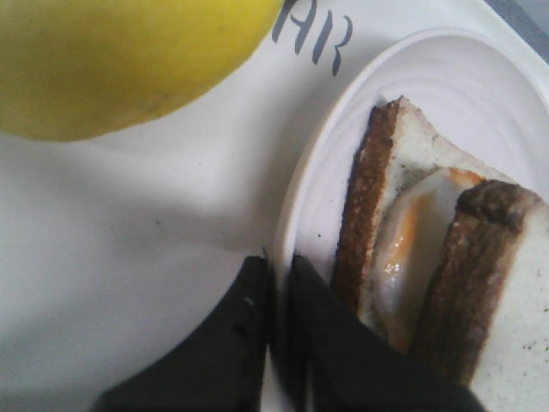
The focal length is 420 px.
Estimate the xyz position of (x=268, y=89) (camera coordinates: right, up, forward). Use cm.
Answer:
(-0.3, 3.7, 15.9)

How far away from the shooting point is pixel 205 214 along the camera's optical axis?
0.14 meters

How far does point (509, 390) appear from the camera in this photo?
126 millimetres

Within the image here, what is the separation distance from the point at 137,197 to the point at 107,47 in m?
0.06

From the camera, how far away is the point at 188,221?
134 millimetres

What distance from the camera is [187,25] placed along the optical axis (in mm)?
77

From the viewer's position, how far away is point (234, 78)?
150 mm

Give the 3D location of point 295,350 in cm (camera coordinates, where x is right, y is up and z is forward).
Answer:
(0.5, -3.7, 9.6)

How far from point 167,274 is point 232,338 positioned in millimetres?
58

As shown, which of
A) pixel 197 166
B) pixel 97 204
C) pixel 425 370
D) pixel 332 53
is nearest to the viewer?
pixel 425 370

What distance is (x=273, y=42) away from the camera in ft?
0.53

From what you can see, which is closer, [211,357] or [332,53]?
[211,357]

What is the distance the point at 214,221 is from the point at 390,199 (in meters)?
0.06

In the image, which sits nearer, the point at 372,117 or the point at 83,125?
the point at 83,125

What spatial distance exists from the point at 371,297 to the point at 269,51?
9.7cm

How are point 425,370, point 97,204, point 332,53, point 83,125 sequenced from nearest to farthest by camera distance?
point 425,370, point 83,125, point 97,204, point 332,53

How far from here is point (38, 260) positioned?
0.351 feet

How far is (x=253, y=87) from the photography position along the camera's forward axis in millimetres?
155

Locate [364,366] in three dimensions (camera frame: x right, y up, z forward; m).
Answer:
(0.014, -0.028, 0.066)

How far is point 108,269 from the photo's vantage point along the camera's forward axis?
11.8 cm

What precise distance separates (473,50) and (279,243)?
0.12 metres

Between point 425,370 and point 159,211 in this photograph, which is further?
point 159,211

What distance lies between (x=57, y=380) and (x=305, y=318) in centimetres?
6.9
